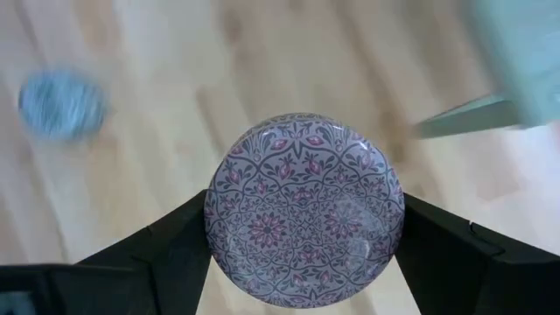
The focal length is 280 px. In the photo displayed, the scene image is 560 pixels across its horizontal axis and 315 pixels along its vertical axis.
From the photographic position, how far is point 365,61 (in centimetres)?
27.9

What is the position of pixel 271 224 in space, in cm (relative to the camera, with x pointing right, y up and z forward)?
(-0.2, -2.1, 8.7)

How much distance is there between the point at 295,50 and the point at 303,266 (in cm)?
23.7

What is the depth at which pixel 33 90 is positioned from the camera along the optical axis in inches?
9.69

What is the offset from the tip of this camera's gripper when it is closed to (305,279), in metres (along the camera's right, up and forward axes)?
(-0.002, -0.021, -0.017)

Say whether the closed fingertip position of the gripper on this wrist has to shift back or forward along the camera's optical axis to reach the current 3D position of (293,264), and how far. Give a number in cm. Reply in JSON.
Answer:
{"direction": "back", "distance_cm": 1.9}

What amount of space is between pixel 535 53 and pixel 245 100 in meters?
0.29

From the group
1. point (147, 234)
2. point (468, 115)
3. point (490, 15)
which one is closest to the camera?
point (147, 234)

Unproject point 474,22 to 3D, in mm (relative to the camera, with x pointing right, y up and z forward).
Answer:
(193, 131, 276)

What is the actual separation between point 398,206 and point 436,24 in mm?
267

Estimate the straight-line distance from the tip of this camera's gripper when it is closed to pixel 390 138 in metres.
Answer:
0.20

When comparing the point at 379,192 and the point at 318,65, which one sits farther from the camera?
the point at 318,65

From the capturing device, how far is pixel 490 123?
0.18 meters

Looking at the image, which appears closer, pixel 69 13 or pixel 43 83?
pixel 43 83

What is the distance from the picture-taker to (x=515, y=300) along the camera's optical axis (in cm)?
5.5

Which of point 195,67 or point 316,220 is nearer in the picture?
point 316,220

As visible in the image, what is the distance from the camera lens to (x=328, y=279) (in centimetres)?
9.2

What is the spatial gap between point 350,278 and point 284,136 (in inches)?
2.02

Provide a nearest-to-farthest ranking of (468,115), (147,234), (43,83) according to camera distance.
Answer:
(147,234), (468,115), (43,83)

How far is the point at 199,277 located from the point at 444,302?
69 millimetres

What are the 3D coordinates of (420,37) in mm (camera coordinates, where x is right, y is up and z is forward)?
(140, 117, 278)

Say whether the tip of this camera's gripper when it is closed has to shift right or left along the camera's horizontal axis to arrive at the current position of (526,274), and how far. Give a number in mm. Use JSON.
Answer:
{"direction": "right", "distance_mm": 36}

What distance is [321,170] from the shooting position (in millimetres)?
83

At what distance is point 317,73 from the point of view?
0.922 feet

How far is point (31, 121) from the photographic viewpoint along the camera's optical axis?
249mm

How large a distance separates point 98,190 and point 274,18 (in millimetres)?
248

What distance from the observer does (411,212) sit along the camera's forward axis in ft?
0.28
